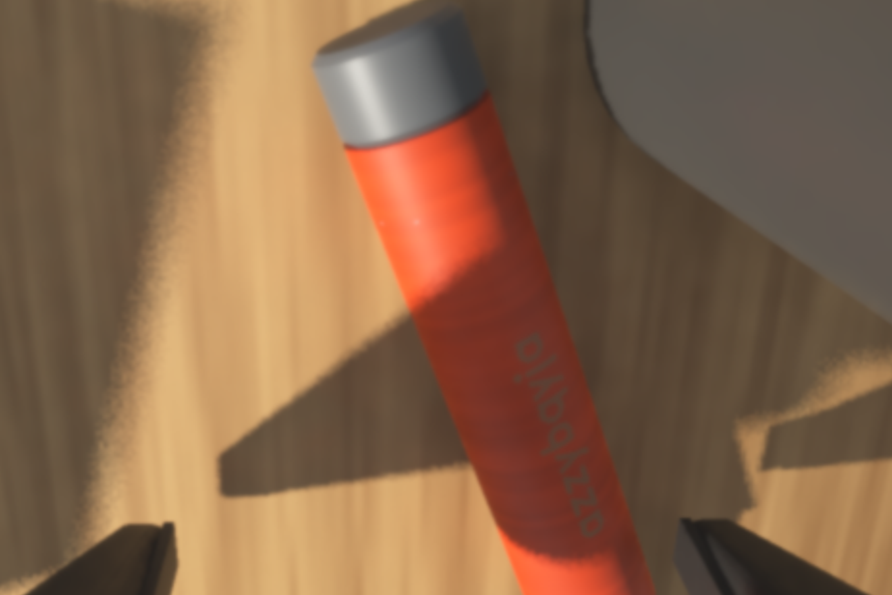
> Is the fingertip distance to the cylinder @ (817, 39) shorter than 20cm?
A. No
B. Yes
B. Yes
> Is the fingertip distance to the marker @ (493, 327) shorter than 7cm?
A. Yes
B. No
A. Yes
